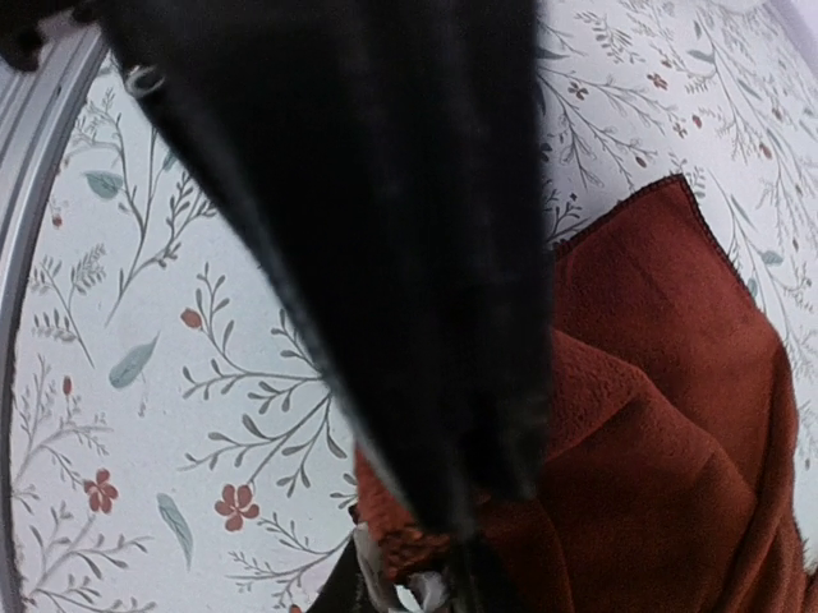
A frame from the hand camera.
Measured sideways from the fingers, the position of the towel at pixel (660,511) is 10.4cm right.
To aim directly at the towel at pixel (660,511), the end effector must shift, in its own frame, down.
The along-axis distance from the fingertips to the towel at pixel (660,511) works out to 3.5cm.
